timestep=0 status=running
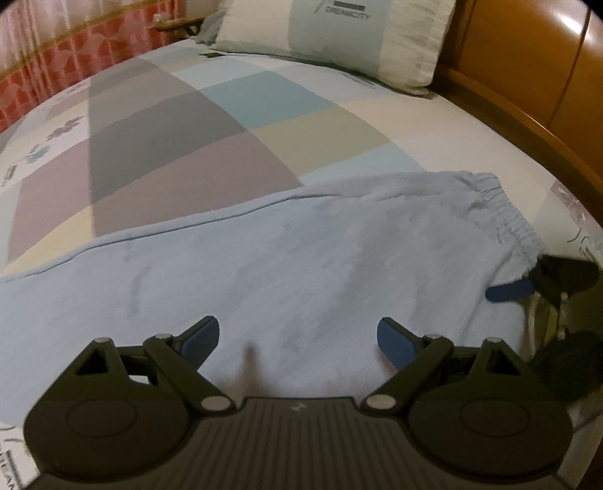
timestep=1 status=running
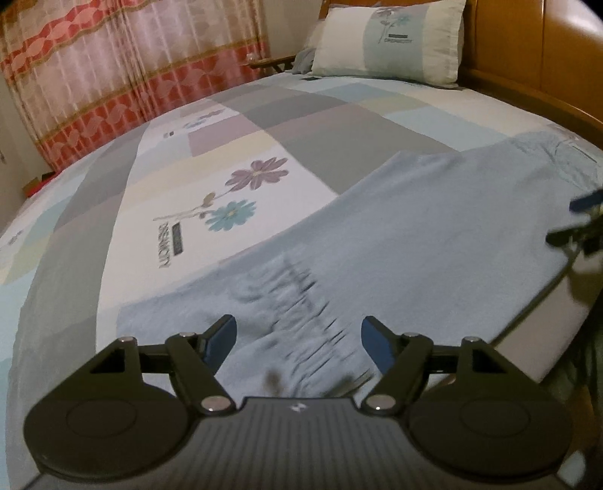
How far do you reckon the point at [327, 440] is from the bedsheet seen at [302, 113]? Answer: 70.0 cm.
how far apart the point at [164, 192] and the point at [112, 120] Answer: 206.2 cm.
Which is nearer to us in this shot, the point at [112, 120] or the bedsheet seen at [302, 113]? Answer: The bedsheet seen at [302, 113].
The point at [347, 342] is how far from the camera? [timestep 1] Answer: 19.9 cm.
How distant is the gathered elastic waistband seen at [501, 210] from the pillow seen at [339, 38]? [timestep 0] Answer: 46.4 cm.
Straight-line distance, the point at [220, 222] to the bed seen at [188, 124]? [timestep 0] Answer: 22.5 cm.
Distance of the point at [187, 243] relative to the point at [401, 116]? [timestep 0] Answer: 39.8 cm.
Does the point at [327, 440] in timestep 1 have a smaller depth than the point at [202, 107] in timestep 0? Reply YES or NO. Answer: YES.
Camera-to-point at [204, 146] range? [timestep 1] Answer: 59.8 cm.
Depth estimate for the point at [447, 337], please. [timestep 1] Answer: 19.1 cm.
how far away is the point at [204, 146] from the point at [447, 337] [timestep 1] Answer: 61.7 cm.
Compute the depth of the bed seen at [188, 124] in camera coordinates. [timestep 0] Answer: 38.0 cm.
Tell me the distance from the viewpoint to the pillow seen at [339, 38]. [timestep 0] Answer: 45.5 cm.
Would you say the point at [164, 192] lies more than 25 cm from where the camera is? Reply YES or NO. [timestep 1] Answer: YES.
